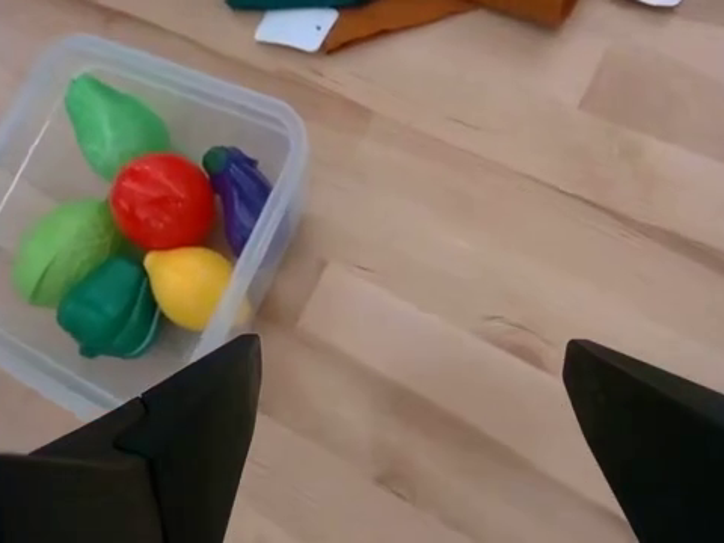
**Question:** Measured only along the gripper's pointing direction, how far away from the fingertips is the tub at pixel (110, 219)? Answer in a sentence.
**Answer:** Measured along the approach axis, the fingertips are short of the tub at pixel (110, 219) by 6.7 inches.

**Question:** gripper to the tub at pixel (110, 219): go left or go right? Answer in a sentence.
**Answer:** Relative to the end effector, the tub at pixel (110, 219) falls on the left.

